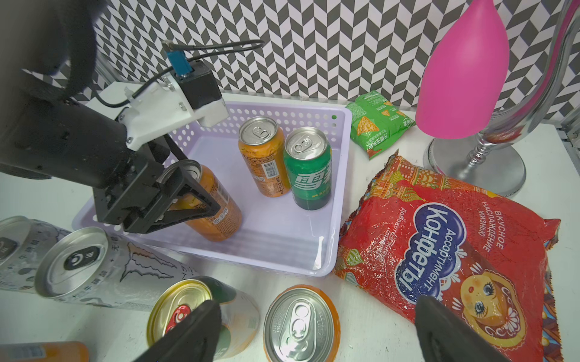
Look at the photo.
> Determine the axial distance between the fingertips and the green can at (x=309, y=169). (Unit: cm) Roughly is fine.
Around 18 centimeters
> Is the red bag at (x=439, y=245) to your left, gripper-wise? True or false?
False
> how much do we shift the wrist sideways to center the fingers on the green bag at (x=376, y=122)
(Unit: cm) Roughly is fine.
Right: 13 centimeters
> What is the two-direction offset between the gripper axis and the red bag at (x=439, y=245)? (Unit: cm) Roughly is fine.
Right: 16 centimeters, down: 8 centimeters
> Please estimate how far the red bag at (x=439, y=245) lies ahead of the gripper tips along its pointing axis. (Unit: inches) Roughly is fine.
Around 5 inches
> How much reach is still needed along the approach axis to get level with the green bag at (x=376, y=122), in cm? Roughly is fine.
Around 34 centimeters
